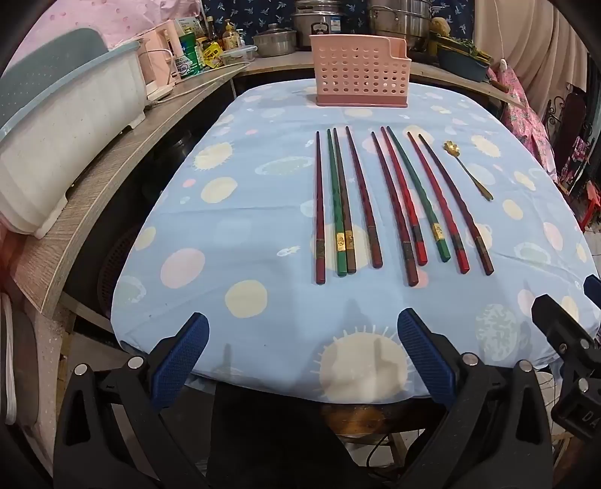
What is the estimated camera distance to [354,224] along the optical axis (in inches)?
8.39

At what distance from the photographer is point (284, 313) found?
0.555 feet

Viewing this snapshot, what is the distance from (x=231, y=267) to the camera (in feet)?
0.651

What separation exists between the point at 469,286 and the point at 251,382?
19.3cm

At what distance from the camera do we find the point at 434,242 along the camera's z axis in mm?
190

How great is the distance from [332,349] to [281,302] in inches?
2.09

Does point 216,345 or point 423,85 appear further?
point 423,85

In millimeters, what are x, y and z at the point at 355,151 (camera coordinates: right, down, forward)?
(70, -120, 278)

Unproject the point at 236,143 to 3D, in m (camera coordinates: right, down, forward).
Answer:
(-0.101, -0.156, 0.328)

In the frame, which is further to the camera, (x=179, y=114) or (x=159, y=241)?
(x=179, y=114)

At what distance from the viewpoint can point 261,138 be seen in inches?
12.90

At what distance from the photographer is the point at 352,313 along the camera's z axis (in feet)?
0.537

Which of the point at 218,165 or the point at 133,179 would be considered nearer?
the point at 218,165

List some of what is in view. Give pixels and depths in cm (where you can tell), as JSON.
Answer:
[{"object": "wooden counter", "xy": [112, 180], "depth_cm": 21.6}, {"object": "pink perforated utensil holder", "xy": [358, 71], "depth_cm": 32.3}, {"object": "blue patterned tablecloth", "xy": [243, 211], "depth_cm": 23.8}, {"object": "white dish rack", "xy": [57, 123]}, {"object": "small gold spoon", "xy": [468, 169], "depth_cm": 24.7}]

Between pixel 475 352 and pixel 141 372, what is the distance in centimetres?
20.6

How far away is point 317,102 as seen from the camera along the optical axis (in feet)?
1.282

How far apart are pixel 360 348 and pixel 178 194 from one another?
10.93 inches

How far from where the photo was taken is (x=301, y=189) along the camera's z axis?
24.7 cm
